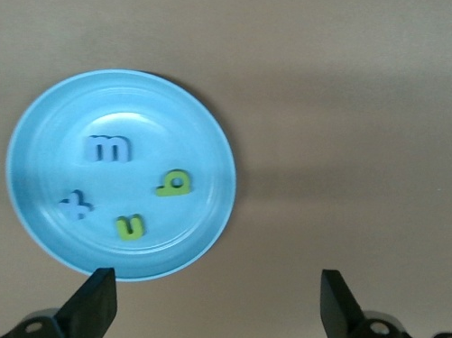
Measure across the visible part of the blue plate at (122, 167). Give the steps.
Real size ≈ 19.7 cm
Edges: (8, 152), (233, 196)
Size in the image = √((233 − 8)² + (196 − 152)²) = 229 px
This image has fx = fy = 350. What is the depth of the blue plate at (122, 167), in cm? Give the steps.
Depth = focal length × real size ÷ size in the image = 350 × 19.7 ÷ 229 = 30.1 cm
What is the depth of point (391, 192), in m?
0.36
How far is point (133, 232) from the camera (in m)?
0.34
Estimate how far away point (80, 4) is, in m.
0.29
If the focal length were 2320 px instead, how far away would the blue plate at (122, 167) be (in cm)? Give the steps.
Depth = focal length × real size ÷ size in the image = 2320 × 19.7 ÷ 229 = 199.6 cm
